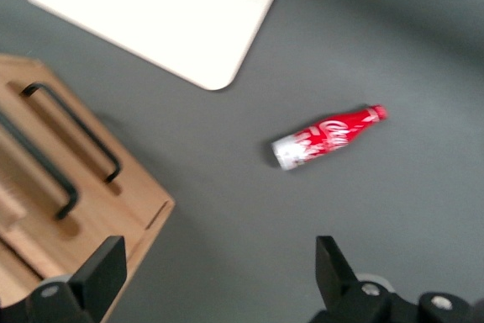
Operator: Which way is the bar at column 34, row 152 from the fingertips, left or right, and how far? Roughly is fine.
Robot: left: 7 in
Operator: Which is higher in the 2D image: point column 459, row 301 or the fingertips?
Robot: the fingertips
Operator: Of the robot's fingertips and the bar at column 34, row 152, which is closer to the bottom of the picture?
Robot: the robot's fingertips
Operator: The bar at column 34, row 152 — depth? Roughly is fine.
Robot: 12 in
